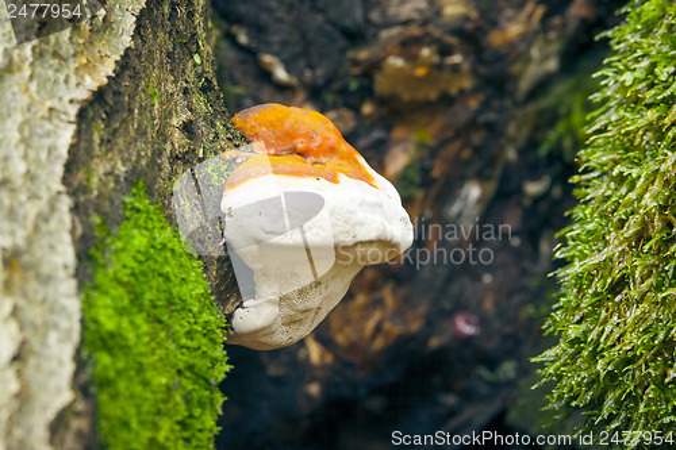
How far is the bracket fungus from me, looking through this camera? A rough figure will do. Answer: 9 inches
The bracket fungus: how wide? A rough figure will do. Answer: 3 inches
